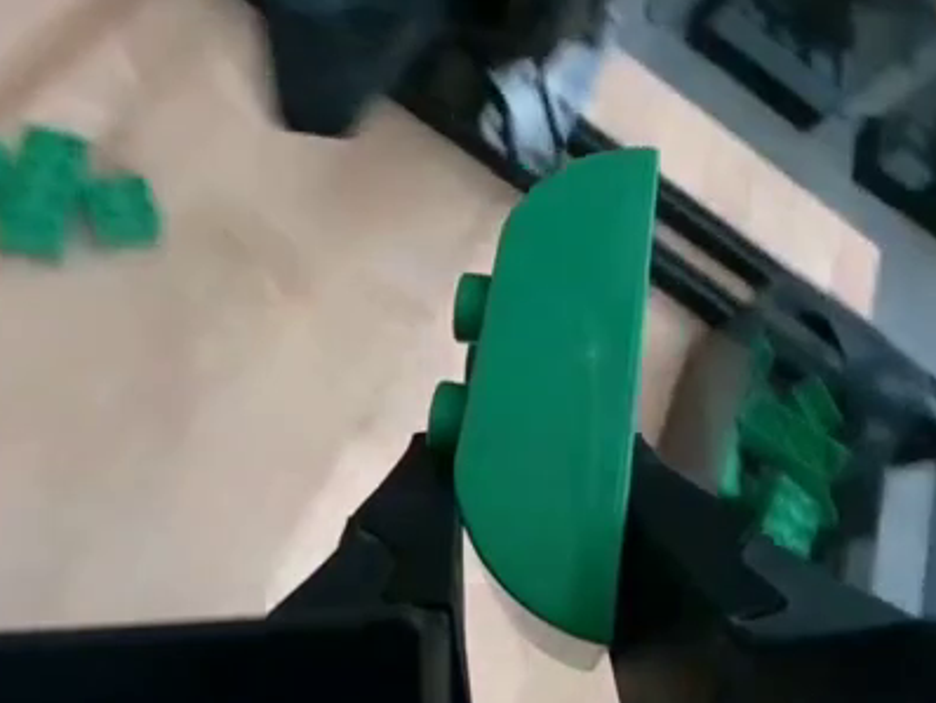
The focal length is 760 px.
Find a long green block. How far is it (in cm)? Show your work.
Location: (560, 386)
Opposite edges: (467, 381), (636, 398)
Apparent size = √((636 - 467)² + (398 - 381)²) = 170 px
Actual size ≈ 1.9 cm
Depth = focal length × actual size / apparent size = 760 × 1.9 / 170 = 8.5 cm
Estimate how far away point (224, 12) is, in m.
0.47
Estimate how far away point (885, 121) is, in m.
2.16
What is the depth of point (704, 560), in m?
0.07
